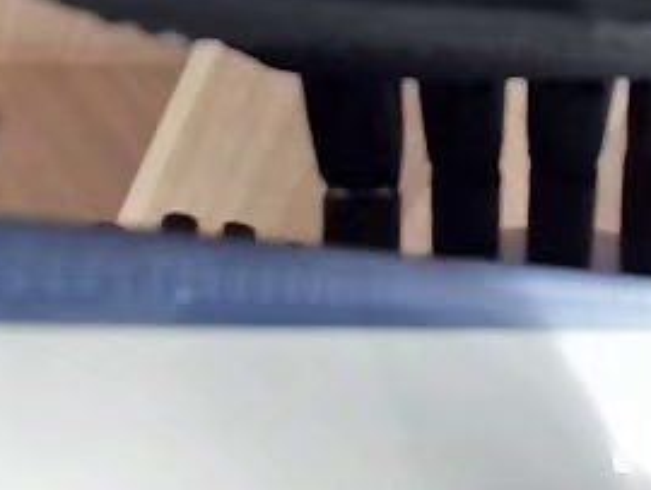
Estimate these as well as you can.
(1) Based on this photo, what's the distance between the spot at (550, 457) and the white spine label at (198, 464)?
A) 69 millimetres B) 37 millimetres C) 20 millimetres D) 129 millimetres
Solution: B
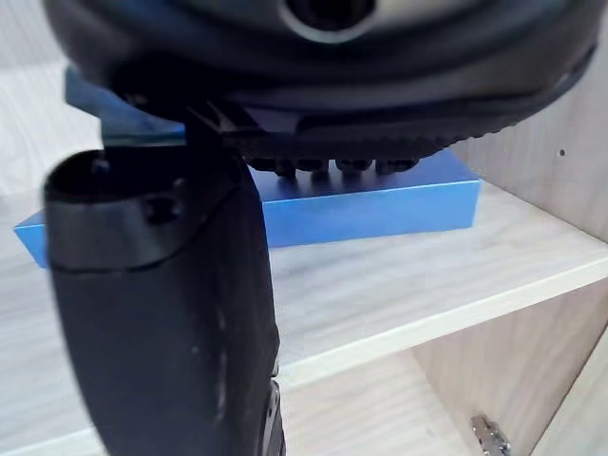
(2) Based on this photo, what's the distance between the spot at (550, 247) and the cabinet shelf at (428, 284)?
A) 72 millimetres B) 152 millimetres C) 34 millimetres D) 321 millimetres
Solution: A
